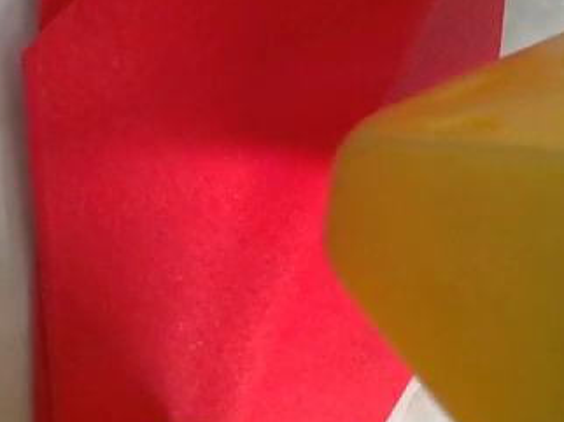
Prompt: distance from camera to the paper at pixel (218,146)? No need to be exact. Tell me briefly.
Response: 9 cm.

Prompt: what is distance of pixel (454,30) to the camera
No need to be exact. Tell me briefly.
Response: Its depth is about 12 cm.

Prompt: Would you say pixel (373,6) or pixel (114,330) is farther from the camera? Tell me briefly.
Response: Pixel (373,6), it's more distant.

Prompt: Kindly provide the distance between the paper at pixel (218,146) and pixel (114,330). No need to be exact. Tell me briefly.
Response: About 3 cm, straight-line.

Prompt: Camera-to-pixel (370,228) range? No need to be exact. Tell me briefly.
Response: Roughly 7 cm from the viewpoint.

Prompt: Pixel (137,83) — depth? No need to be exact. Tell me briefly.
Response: I'd say 8 cm.

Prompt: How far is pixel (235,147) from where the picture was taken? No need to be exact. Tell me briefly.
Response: That's 9 cm.

